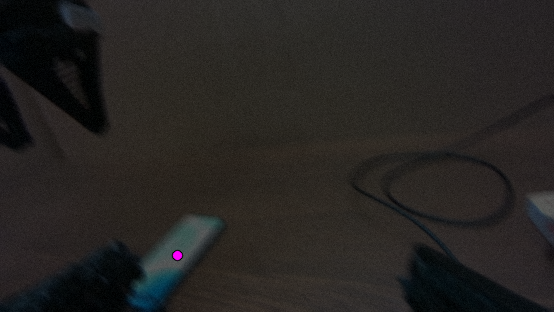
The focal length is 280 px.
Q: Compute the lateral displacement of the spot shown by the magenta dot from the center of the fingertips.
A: Left by 13.1 cm
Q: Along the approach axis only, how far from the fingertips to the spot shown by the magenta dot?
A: 21.3 cm
